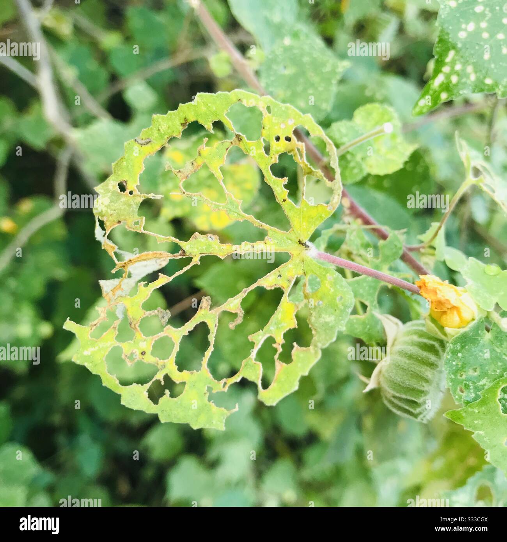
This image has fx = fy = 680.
Distance from camera to the green leaf underside at pixel (199, 245): does it exceed 50 millimeters? Write 1 for yes and 0 for no.
=> 1
Could you estimate how far the ribbed seed capsule at pixel (414, 373) is from the camera? (in millimetres)
=> 114 millimeters
How far off is the yellow flower at pixel (447, 301) from whoever took this picture? (in millimetres)
=> 107 millimeters
